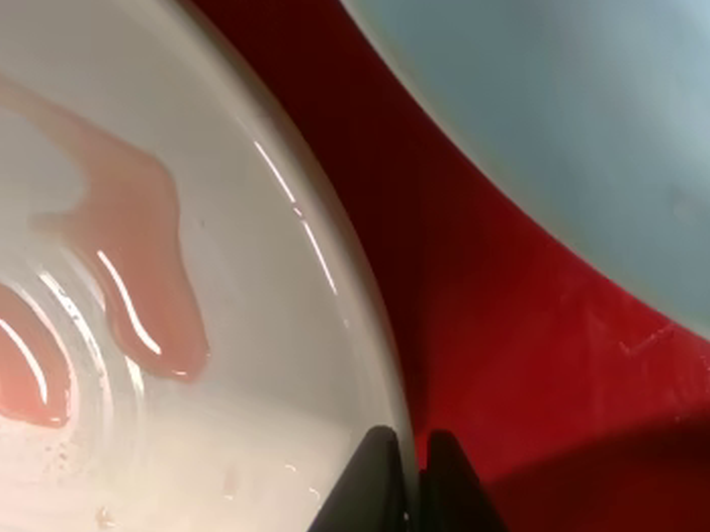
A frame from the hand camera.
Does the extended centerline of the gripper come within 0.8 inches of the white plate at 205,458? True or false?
false
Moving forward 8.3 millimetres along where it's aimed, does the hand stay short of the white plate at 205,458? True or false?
true
